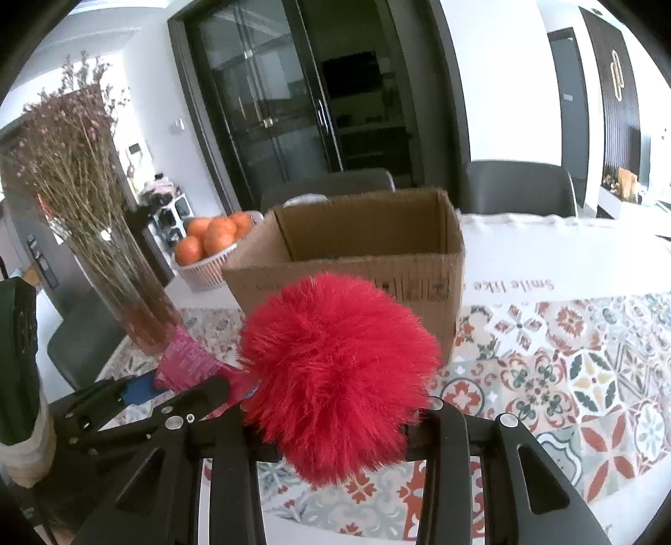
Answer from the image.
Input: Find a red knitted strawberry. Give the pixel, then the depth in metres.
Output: No red knitted strawberry in this image
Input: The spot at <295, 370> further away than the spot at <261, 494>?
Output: No
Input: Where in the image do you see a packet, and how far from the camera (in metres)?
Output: <189, 365>, 0.141 m
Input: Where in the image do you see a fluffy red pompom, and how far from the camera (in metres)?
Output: <336, 369>, 0.071 m
